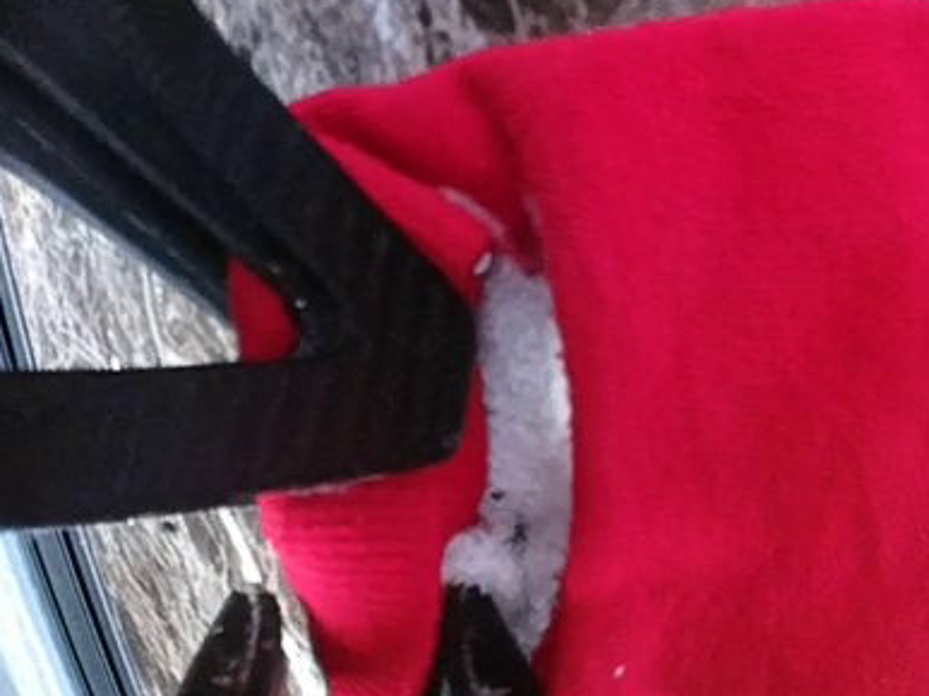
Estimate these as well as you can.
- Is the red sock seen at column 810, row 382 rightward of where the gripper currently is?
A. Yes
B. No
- A. Yes
